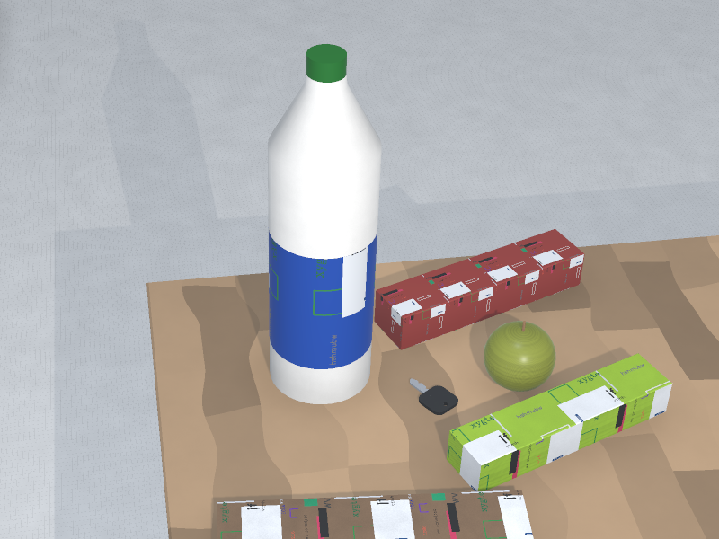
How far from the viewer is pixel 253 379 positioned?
1154 millimetres

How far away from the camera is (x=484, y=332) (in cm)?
121.5

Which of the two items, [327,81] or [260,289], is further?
[260,289]

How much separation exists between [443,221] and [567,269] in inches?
51.15

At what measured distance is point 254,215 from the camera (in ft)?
8.35

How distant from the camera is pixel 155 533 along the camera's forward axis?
75.14 inches

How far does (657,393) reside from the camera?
43.91 inches

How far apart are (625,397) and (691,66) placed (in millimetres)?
2130

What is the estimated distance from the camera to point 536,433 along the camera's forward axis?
106.4 centimetres

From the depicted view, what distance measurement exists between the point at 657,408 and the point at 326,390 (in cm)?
28.1

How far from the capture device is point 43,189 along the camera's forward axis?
2588 millimetres

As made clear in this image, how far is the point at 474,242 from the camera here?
8.190 ft

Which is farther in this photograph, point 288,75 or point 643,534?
point 288,75

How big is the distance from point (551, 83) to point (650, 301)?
179.2cm

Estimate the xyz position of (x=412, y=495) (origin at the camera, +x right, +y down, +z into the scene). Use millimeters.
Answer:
(41, 175, 1032)

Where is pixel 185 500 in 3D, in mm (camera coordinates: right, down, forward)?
(-136, 181, 1040)

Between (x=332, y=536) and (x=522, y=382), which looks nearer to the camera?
(x=332, y=536)
